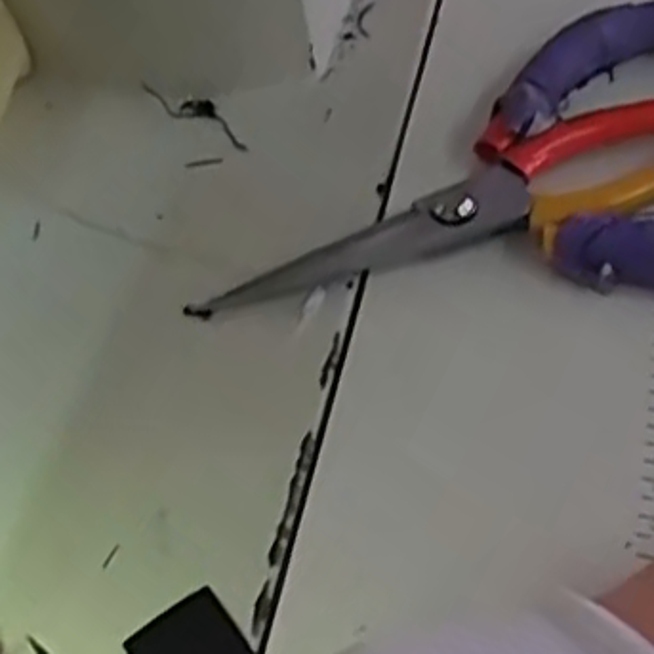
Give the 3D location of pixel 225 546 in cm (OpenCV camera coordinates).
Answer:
(-2.3, 5.1, 26.6)

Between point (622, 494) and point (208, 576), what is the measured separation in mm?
100

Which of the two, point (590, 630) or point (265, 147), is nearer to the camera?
point (590, 630)

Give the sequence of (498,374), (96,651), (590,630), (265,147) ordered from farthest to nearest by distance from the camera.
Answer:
(265,147) > (498,374) > (96,651) > (590,630)

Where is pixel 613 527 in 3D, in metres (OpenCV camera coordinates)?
(0.068, 0.047, 0.263)

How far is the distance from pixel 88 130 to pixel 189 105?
32 mm

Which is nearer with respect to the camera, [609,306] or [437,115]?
[609,306]

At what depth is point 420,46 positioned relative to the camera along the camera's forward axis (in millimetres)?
360

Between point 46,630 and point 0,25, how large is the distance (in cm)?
18.2

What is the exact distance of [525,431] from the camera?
0.277 m

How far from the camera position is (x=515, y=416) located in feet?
0.914

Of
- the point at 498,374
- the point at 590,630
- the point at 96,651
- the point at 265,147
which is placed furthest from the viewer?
the point at 265,147

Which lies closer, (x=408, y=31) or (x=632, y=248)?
(x=632, y=248)

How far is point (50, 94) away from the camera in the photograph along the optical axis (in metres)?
0.355

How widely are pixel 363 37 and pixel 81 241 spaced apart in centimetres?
11.4

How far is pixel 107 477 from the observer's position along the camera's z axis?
0.915 ft

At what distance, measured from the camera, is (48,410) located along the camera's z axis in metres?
0.291

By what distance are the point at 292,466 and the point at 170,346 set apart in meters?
0.048

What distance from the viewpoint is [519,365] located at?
0.285 m

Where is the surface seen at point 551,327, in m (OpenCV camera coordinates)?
(0.059, 0.000, 0.292)

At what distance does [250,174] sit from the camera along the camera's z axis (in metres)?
0.332

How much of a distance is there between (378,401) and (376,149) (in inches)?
3.47

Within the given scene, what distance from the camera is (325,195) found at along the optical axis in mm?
329
